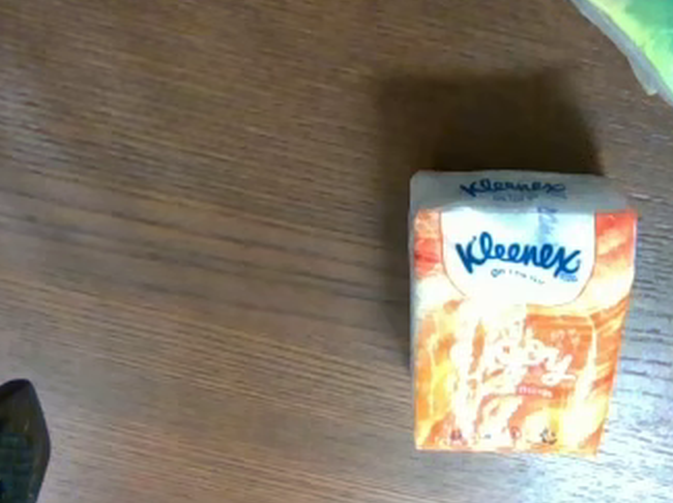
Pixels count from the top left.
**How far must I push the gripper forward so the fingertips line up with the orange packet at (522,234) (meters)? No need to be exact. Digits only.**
0.06

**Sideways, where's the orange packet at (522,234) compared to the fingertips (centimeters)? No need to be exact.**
right by 3

